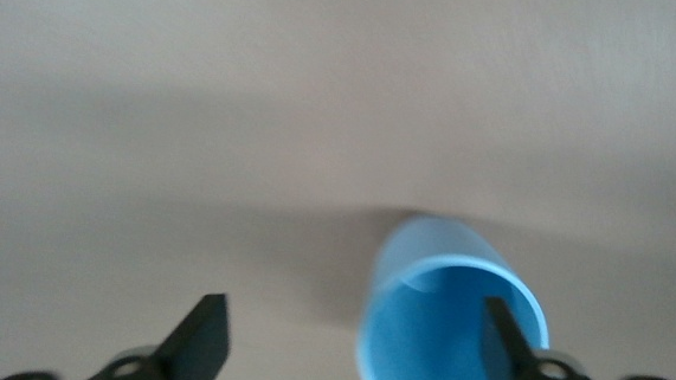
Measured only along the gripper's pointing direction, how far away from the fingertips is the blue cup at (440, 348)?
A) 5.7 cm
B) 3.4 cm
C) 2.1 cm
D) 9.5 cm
A
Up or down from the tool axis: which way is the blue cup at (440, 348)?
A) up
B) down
B
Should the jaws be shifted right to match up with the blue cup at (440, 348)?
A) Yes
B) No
A
